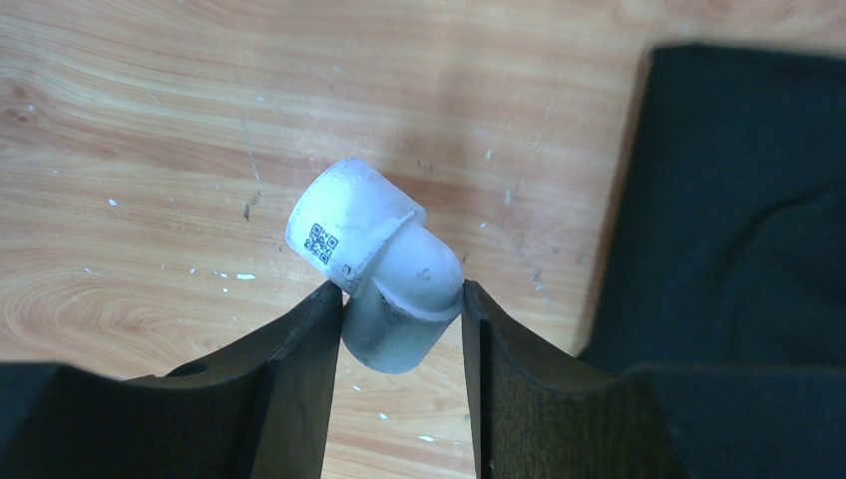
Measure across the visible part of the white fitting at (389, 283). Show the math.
True size: about 6.2 cm
Edge pixels: (318, 176), (431, 346)
Size in the image = sqrt((431 - 318)^2 + (346 - 176)^2) = 204 px
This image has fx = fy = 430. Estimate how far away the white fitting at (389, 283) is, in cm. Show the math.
Depth = focal length * true size / size in the image = 430 * 6.2 / 204 = 13.1 cm
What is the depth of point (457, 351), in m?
0.210
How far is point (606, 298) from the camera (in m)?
0.191
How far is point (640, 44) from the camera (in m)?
0.168
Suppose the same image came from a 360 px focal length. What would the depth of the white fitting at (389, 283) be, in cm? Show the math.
Depth = focal length * true size / size in the image = 360 * 6.2 / 204 = 10.9 cm
